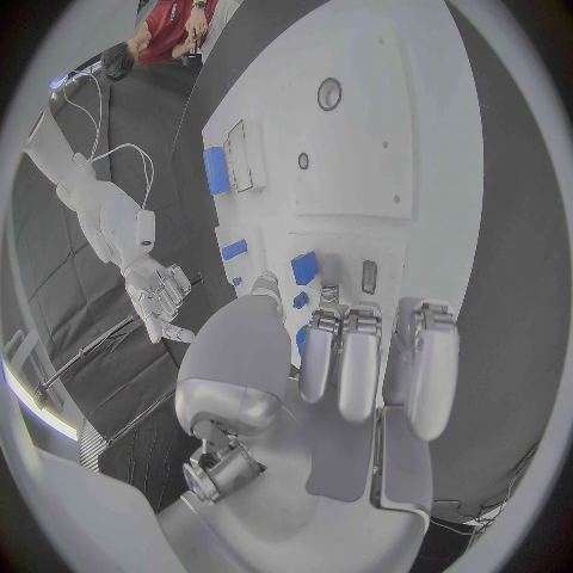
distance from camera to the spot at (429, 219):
7.9 centimetres
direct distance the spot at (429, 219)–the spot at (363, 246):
5.2 centimetres
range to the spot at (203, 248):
48.9 centimetres
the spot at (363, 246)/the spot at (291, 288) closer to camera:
the spot at (363, 246)
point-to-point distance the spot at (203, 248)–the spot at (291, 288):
41.0 centimetres
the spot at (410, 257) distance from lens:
9.7 centimetres
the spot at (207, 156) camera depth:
19.2 centimetres
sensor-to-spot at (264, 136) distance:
15.0 centimetres
